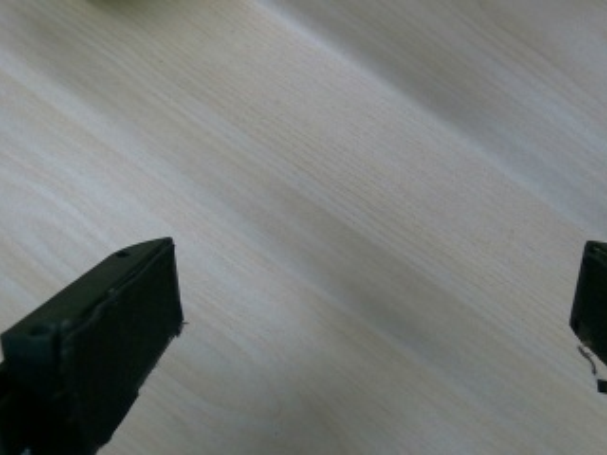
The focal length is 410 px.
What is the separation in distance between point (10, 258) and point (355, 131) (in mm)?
150

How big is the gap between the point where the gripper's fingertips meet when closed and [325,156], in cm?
6.4

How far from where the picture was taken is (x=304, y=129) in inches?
6.51

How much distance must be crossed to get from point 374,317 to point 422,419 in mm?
44

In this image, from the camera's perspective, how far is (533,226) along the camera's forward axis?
155 mm

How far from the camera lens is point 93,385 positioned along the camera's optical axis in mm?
66

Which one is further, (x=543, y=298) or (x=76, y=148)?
(x=76, y=148)

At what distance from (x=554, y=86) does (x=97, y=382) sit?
0.582 ft

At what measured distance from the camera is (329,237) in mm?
164

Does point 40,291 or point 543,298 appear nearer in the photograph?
point 543,298

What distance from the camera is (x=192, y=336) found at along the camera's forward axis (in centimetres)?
16.9

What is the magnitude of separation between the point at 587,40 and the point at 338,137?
0.11 metres

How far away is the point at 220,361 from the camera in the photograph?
167mm

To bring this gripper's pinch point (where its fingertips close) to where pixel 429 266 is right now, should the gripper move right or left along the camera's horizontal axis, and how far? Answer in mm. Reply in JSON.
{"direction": "right", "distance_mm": 32}

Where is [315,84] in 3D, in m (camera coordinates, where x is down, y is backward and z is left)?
(-0.057, -0.165, -0.005)

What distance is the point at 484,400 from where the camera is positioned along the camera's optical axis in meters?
0.16

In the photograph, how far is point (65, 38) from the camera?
0.18 meters

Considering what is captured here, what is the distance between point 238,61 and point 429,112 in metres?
0.08

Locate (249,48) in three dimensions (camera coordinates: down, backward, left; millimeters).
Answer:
(-73, -168, 21)

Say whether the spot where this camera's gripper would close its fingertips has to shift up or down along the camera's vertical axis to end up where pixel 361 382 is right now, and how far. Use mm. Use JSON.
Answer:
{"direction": "down", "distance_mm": 55}

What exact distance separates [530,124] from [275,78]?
103 millimetres

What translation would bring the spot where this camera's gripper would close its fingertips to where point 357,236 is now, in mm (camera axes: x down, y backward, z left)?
(-3, -51, -4)

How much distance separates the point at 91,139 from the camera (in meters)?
0.17

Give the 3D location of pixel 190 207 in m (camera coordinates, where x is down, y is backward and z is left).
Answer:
(-0.008, -0.170, 0.045)
